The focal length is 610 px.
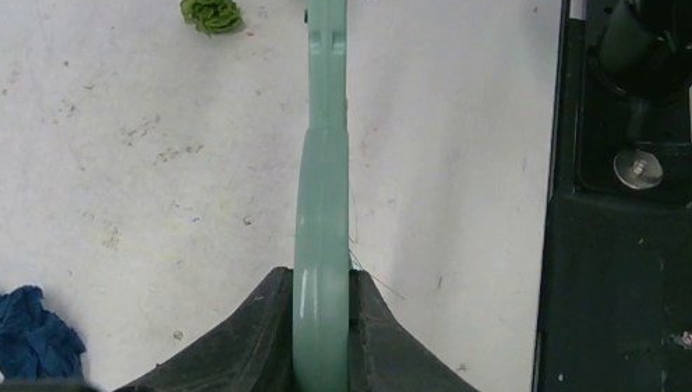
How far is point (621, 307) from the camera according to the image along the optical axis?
33.7 centimetres

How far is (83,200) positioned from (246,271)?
11.5cm

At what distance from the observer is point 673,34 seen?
324 mm

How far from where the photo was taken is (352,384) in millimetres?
98

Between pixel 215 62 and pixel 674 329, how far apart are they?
333mm

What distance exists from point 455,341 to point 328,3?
0.248 meters

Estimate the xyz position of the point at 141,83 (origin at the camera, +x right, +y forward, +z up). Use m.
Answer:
(-0.140, 0.415, 0.077)

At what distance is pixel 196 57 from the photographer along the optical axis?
16.76 inches

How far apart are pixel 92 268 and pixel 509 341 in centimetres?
24.2

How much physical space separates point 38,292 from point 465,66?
30.3cm

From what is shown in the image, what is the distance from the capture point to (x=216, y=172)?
381 millimetres

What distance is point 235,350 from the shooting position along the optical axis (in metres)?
0.090

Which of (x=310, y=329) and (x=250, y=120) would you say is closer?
(x=310, y=329)

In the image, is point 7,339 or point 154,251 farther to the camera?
point 154,251

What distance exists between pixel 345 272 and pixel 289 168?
0.915 feet

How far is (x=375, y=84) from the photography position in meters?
0.413

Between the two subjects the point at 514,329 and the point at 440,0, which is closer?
the point at 514,329

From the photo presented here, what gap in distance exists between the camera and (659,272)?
0.345 meters

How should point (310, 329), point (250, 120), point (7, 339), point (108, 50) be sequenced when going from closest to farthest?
point (310, 329) → point (7, 339) → point (250, 120) → point (108, 50)

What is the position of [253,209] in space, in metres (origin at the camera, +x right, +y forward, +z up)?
(-0.057, 0.369, -0.009)

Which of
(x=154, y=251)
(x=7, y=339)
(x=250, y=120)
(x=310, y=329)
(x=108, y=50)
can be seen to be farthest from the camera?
(x=108, y=50)

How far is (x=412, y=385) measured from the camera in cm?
7.7

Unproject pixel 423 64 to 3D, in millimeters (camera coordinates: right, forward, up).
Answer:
(53, 421, 90)
